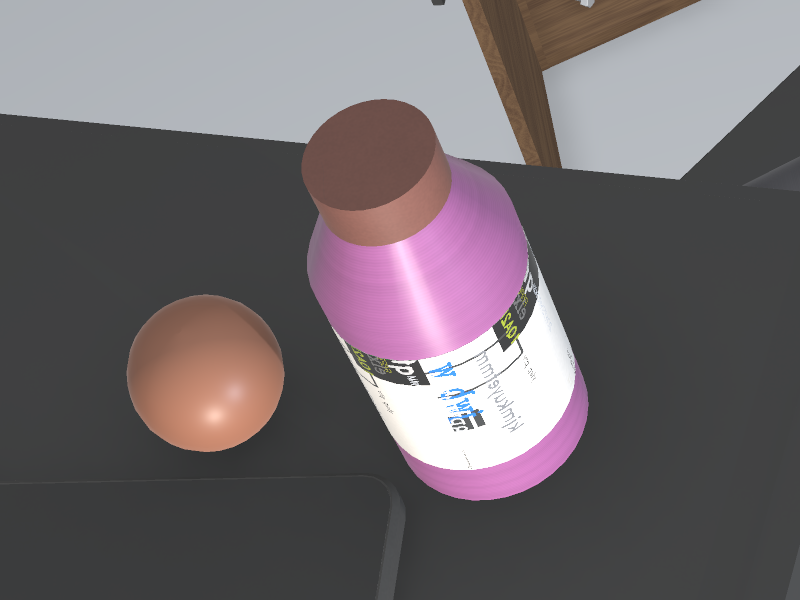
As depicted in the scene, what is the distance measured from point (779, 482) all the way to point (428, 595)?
88mm

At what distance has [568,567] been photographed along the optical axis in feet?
1.759

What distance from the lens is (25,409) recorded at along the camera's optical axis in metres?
0.611

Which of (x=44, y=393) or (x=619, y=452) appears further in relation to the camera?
(x=44, y=393)

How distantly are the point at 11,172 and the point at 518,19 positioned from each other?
1731mm

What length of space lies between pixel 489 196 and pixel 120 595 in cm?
14.3

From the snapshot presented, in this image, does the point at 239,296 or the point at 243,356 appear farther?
the point at 239,296

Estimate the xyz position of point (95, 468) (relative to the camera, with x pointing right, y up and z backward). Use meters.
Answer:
(-0.080, -0.044, -0.593)

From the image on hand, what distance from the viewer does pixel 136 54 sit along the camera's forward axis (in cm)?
269.2

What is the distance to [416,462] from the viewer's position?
0.551 m

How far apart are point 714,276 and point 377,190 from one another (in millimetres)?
128

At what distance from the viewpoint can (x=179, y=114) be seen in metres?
2.616

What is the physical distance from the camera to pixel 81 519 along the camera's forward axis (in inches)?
22.61

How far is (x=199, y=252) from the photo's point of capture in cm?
62.5

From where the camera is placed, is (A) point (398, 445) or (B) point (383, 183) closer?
(B) point (383, 183)

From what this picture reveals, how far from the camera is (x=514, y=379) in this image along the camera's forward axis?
0.519m

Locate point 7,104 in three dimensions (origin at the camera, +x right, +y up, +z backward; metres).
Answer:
(-0.469, 0.234, -2.706)
